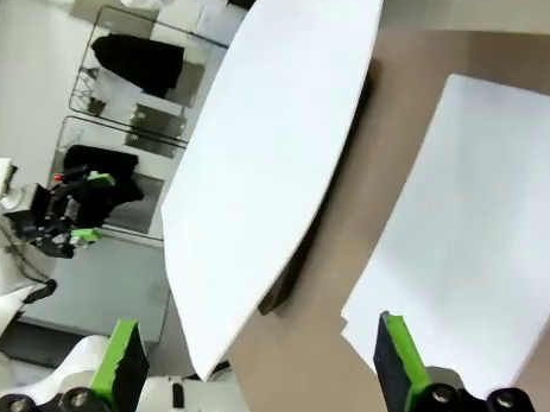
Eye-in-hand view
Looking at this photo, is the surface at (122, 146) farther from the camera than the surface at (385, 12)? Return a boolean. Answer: True
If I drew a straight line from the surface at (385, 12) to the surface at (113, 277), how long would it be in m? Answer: 4.04
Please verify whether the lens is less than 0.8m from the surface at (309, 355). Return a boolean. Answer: True
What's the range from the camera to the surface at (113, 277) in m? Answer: 4.70
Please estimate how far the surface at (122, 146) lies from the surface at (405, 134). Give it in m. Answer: 4.16
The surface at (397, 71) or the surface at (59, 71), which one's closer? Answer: surface at (397, 71)
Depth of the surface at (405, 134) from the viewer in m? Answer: 0.47
